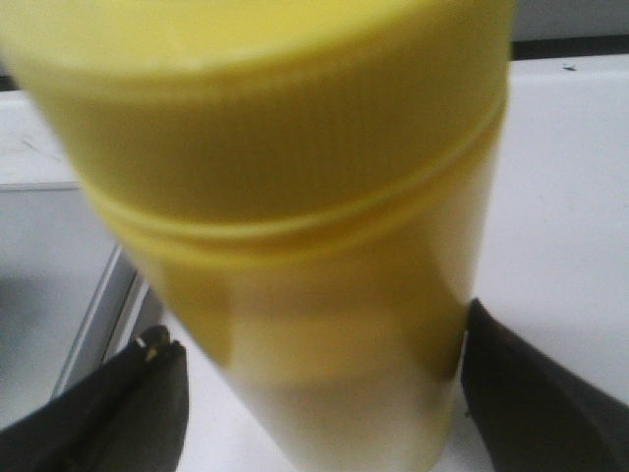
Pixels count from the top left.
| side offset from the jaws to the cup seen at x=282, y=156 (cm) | left: 0.6 |
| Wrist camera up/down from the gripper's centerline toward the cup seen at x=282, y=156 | up |
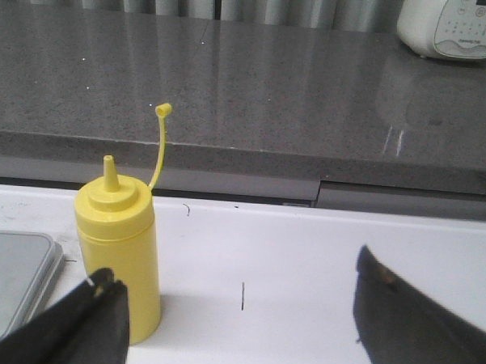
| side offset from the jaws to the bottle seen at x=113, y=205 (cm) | left: 9.3 |
